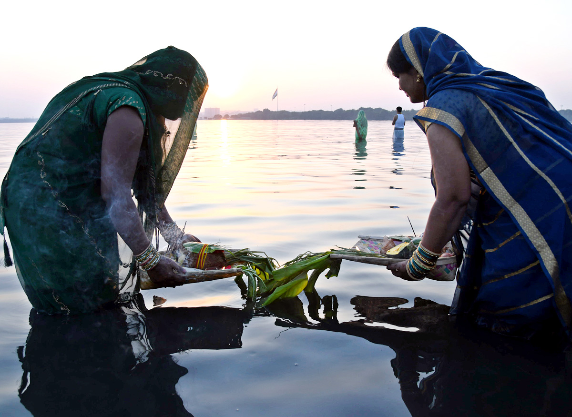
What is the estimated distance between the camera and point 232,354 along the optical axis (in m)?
2.27

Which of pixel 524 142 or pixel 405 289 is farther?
pixel 405 289

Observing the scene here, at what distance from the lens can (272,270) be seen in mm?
3047

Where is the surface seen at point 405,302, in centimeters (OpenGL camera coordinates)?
(81, -64, -297)

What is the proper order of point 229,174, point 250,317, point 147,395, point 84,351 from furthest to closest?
point 229,174 → point 250,317 → point 84,351 → point 147,395

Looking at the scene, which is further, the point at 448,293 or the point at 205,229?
the point at 205,229

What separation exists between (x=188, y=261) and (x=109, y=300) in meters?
0.55

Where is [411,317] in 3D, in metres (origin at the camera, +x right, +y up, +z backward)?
(0.78, -0.68, -2.72)

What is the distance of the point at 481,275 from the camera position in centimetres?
243

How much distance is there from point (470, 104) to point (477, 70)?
0.32 meters

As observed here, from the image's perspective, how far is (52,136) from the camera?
2.35m

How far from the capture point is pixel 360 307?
2.90 metres

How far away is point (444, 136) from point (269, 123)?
7839cm

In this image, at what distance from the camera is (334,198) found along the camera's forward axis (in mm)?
6344

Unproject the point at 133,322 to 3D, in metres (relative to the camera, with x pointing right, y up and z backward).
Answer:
(-0.91, -0.68, -2.61)

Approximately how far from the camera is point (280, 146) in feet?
57.2

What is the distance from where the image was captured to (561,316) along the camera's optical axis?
84.9 inches

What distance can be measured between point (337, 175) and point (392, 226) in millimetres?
4135

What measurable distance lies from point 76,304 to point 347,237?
8.74ft

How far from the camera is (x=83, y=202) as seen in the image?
2.46 metres

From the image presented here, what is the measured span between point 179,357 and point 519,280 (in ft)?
5.86

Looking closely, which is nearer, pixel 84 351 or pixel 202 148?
pixel 84 351

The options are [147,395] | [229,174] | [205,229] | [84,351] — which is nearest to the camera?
[147,395]
